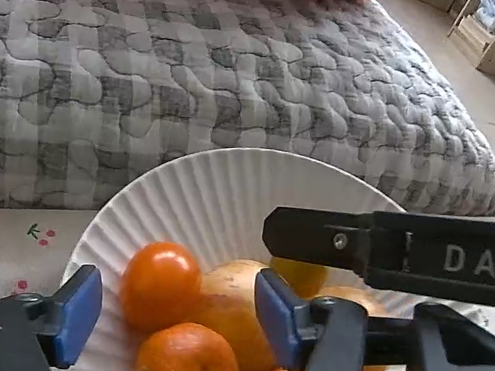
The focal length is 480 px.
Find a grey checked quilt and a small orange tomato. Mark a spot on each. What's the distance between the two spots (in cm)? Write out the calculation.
Grey checked quilt: pixel (78, 65), depth ≈ 22.1 cm
Small orange tomato: pixel (161, 284), depth ≈ 16.8 cm
Difference in the image plane ≈ 10.0 cm
Depth difference = 22.1 - 16.8 = 5.3 cm
Total distance = sqrt(difference in the image plane^2 + depth difference^2) = sqrt(10.0^2 + 5.3^2) = 11.3 cm
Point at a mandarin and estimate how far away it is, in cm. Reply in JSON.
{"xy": [186, 364], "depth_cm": 14.8}
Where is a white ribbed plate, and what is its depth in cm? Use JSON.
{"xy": [224, 179], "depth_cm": 23.0}
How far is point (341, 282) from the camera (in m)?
0.228
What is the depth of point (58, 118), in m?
0.214
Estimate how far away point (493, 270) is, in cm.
8.2
